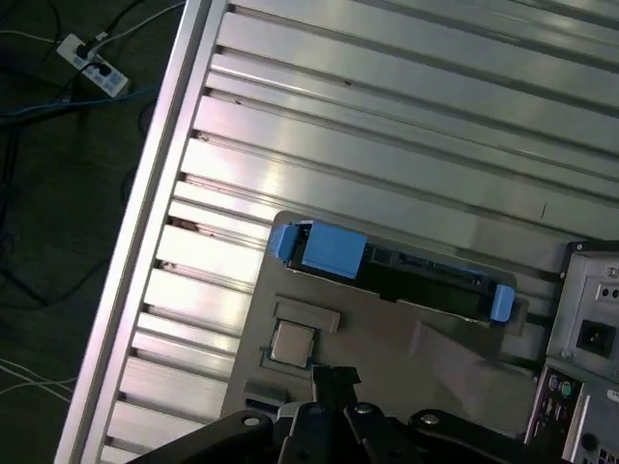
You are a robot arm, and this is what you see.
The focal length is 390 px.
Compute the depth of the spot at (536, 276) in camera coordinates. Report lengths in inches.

13.4 inches.

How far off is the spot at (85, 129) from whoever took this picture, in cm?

118.6 centimetres.

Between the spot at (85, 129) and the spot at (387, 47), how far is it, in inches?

45.1 inches.

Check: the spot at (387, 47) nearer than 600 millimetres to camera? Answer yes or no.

Yes.

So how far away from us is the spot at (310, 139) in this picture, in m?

0.343 metres.

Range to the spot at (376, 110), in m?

0.345 metres.

